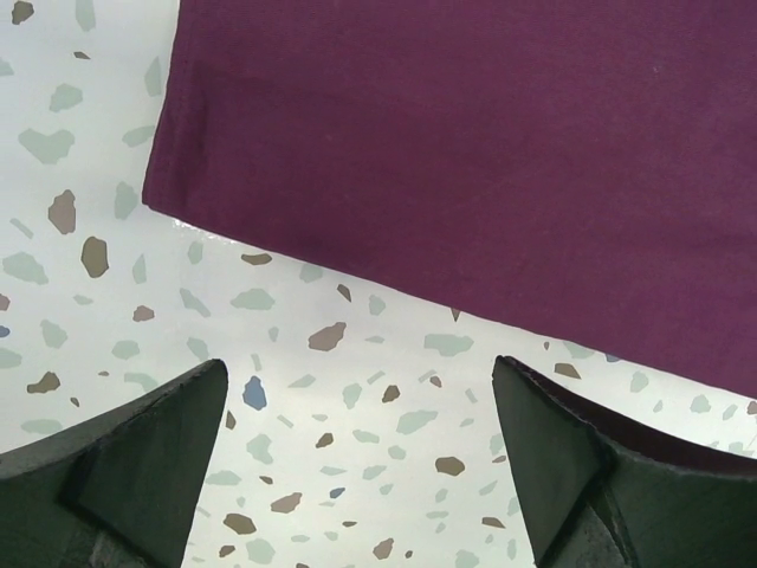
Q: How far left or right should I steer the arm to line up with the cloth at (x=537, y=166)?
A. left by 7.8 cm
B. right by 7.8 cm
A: B
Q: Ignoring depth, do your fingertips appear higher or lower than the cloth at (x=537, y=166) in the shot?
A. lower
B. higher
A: A
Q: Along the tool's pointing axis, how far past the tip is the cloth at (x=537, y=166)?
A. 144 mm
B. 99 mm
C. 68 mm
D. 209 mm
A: B
